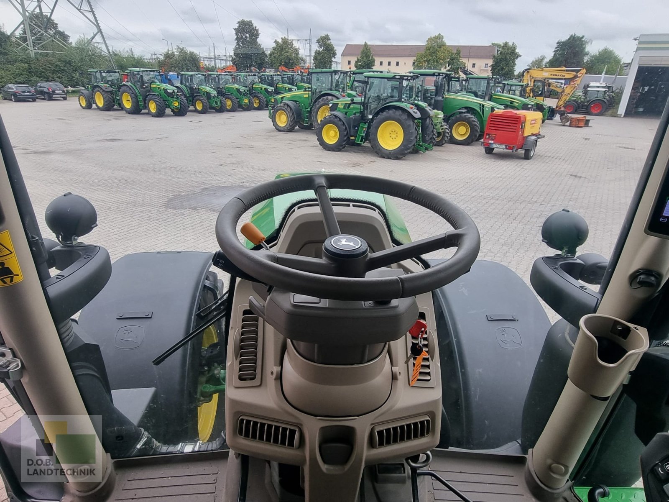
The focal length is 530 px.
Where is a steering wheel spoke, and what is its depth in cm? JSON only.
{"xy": [413, 249], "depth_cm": 78.6}
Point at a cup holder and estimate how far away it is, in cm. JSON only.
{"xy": [605, 353], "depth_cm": 84.1}
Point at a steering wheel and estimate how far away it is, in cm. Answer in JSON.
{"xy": [351, 247], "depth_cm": 73.0}
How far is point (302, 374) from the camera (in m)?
0.802
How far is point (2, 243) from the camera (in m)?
0.735
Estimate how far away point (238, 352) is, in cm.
89.3
